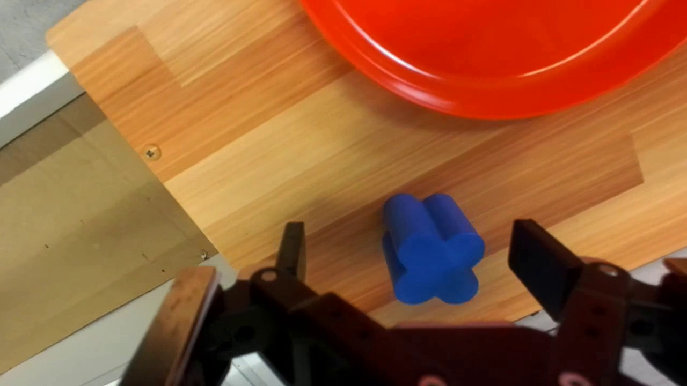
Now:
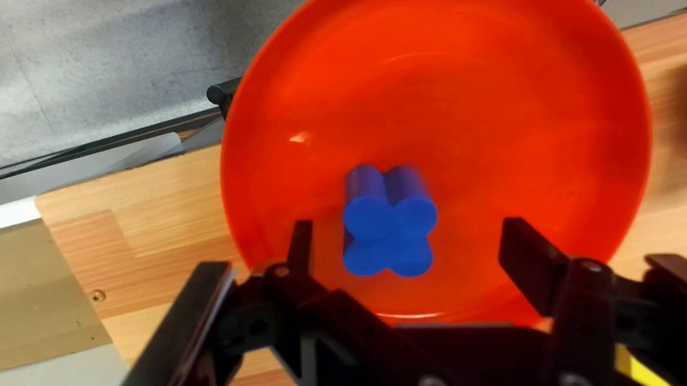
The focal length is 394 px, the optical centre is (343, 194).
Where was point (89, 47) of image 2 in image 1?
hidden
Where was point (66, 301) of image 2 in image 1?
[125, 231]
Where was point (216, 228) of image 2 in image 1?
[268, 14]
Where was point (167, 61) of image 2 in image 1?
hidden
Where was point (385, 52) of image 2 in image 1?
out of view
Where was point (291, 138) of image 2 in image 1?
out of view
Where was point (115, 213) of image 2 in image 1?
[143, 29]
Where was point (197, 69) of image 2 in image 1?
hidden
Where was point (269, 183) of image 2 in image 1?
out of view
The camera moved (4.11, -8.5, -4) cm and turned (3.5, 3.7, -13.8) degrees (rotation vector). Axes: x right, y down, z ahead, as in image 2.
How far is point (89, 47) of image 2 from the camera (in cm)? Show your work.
In image 1: hidden, so can't triangulate
Depth ~ 72.5 cm
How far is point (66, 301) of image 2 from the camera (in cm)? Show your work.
In image 1: (125, 231)
Lens distortion: small
With the camera's turn undone = (125, 231) rotated by (-3.5, -3.7, 13.8) degrees = (84, 198)
Shift in y = 198 - 301 = -103 px
Pixels from centre = 198 - 194 = 4 px
Depth = (focal length * move down - pixels from centre * move ahead) / shift = (394 * (-8.5) - 4 * (-4)) / (-103) = (-3349 - (-16)) / (-103) = -3333 / (-103) = 32.4 cm
